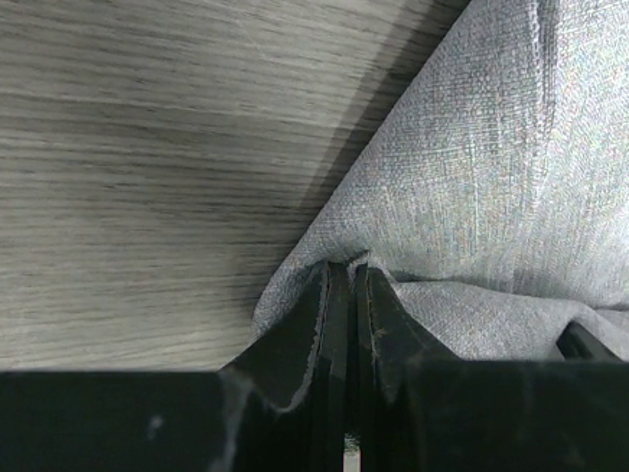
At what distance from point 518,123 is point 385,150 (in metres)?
0.04

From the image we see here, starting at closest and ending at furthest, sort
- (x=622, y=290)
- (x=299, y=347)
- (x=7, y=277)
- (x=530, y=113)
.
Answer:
(x=299, y=347), (x=7, y=277), (x=530, y=113), (x=622, y=290)

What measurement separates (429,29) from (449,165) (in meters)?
0.04

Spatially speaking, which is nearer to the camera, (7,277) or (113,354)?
(7,277)

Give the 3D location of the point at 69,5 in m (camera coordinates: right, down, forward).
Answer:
(-0.038, -0.036, 0.090)

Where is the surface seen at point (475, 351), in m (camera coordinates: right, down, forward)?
(0.048, 0.034, 0.168)

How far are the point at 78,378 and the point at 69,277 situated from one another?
0.09 m

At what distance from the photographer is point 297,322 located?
0.325 ft

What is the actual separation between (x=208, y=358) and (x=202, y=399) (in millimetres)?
125

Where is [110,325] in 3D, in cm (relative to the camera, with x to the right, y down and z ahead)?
(-4.6, 2.0, 13.4)

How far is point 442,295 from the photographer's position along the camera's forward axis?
0.537ft

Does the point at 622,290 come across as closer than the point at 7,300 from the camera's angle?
No

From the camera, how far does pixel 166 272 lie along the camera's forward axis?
0.13m

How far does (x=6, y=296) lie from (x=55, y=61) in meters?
0.05

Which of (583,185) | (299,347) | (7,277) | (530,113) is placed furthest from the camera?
(583,185)

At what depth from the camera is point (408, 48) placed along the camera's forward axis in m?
0.12

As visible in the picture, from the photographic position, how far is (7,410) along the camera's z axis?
0.112 feet

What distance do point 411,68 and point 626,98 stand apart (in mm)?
84

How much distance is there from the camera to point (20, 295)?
11.9cm

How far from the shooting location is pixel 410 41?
121 mm

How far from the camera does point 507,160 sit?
146mm

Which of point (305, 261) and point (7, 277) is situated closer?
point (7, 277)

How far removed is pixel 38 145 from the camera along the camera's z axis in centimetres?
10.2
